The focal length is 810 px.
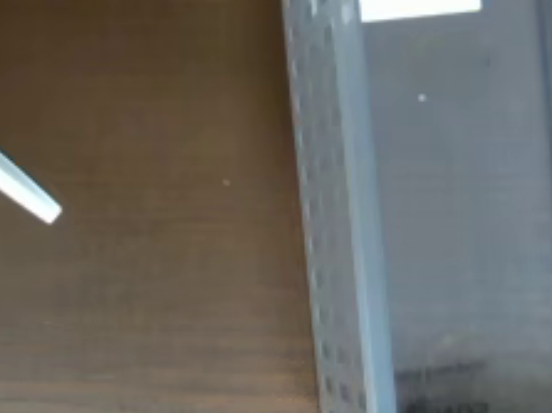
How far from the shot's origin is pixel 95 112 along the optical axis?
31.4cm

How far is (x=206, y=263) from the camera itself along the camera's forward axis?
0.32 m

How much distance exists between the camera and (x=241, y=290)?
0.32 m

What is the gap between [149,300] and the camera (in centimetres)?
31.3

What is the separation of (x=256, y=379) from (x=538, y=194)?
136 millimetres

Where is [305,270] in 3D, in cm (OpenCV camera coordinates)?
(1.0, 2.6, 33.0)

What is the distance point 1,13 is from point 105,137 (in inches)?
2.48

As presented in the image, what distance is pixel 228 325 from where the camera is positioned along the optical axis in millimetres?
321

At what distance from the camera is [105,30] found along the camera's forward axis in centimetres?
31.8

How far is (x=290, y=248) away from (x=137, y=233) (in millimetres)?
61

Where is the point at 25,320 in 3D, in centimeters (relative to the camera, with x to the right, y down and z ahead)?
(-9.6, 4.3, 29.9)

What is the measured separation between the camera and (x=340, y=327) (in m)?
0.28

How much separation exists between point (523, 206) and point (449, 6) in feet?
0.28

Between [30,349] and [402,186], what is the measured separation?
0.528 feet

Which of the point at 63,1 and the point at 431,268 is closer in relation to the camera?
the point at 63,1

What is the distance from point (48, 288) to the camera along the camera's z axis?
0.30 m

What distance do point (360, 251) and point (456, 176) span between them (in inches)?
4.60

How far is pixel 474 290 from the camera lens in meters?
0.35

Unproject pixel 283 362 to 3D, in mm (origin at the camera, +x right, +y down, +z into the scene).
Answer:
(2, 62, 326)

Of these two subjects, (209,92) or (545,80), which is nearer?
(209,92)

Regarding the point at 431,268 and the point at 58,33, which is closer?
the point at 58,33
